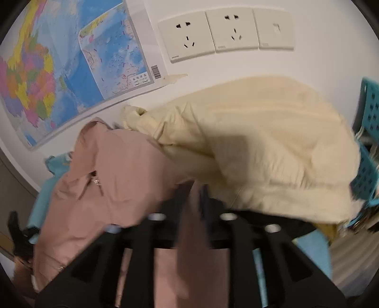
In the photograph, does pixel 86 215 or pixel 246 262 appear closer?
pixel 246 262

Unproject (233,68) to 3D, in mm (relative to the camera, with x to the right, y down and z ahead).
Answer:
(85, -161, 238)

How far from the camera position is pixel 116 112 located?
12.48 inches

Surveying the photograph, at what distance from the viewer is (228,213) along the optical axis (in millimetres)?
80

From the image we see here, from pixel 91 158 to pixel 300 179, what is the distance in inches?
13.23

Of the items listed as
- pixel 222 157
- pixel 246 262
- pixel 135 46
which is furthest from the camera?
pixel 135 46

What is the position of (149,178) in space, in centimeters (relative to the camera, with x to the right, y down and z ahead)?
(-4.3, 2.7, 15.3)

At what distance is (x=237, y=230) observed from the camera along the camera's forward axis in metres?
0.065

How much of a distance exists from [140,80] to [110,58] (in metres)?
0.089

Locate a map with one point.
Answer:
(59, 71)

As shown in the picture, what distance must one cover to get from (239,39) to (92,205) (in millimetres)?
424

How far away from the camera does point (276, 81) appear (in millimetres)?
212

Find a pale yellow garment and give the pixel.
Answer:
[261,154]

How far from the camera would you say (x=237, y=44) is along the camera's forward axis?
20.5cm

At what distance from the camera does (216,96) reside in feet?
0.781

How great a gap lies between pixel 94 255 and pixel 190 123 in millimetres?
151

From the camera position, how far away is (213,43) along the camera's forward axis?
8.23 inches

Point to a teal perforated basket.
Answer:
(369, 147)

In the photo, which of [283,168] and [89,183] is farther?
[89,183]

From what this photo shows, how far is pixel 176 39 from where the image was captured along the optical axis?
8.19 inches
